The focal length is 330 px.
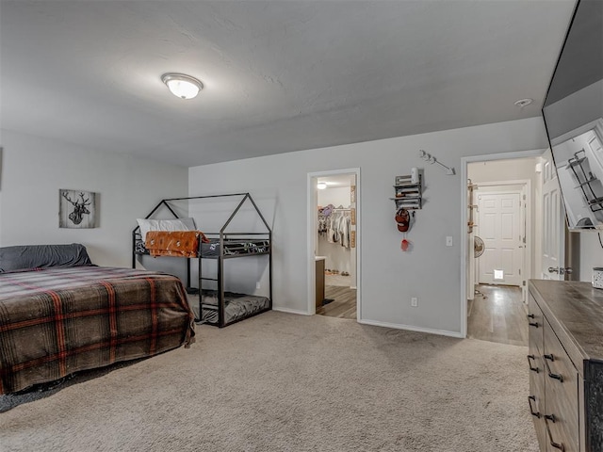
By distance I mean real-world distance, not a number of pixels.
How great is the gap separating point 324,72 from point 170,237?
2916 millimetres

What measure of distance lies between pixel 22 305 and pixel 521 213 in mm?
7417

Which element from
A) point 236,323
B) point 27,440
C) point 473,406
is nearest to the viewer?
point 27,440

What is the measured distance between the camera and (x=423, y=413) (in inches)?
83.1

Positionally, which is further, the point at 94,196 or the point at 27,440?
the point at 94,196

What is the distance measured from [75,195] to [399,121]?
4.08m

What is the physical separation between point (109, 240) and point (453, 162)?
4590 mm

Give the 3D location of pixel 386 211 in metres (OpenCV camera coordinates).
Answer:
(1.05, -0.18, 4.02)

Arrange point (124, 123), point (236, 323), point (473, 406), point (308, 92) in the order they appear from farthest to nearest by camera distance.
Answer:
point (236, 323), point (124, 123), point (308, 92), point (473, 406)

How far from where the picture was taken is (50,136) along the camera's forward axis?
3842mm

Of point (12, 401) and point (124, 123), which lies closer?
point (12, 401)

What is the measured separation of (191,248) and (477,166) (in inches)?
208

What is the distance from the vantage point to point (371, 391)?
240 cm

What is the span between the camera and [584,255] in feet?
8.39

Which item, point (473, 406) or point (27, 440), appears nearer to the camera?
point (27, 440)

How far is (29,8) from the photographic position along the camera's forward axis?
5.41ft

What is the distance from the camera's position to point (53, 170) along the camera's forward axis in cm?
401

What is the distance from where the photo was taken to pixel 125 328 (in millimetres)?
2836

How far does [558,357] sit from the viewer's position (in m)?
1.27

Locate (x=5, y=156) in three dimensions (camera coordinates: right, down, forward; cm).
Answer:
(-328, -77, 361)

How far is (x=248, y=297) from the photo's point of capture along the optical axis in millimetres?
4848

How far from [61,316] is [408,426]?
8.35 ft

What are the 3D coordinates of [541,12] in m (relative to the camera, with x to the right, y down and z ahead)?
(1.23, -1.09, 1.67)
